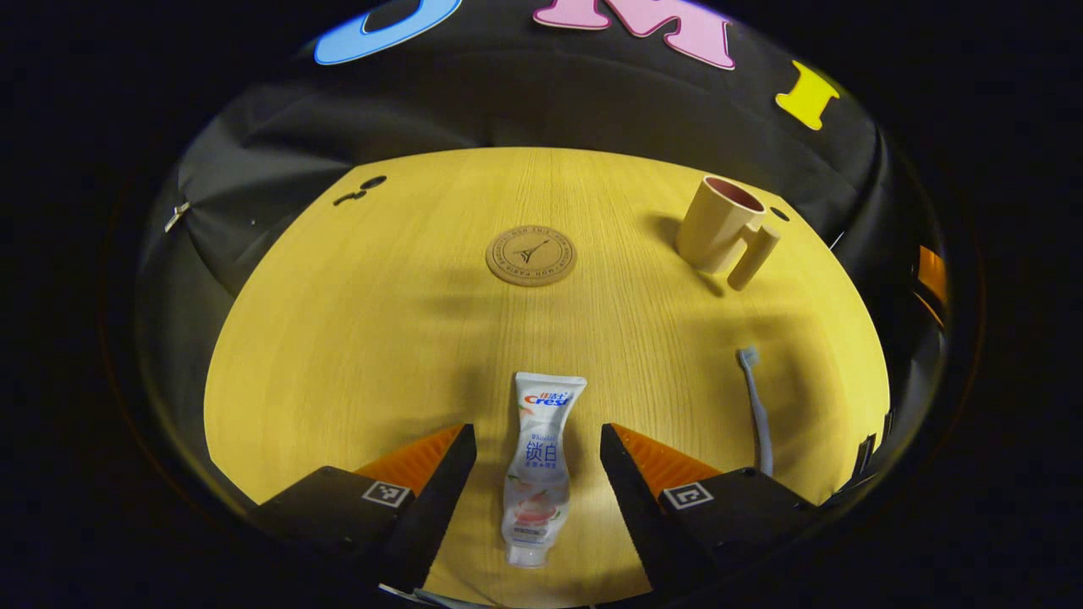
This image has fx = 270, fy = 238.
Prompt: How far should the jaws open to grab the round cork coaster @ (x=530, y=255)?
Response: 9.0 centimeters

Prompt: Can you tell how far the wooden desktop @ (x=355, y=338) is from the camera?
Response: 19.4 centimeters

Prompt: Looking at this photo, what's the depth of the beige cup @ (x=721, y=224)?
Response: 20.9 centimeters

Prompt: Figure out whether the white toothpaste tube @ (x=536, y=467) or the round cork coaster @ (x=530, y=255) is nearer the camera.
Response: the white toothpaste tube

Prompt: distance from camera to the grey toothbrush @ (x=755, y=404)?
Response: 16.4 centimeters

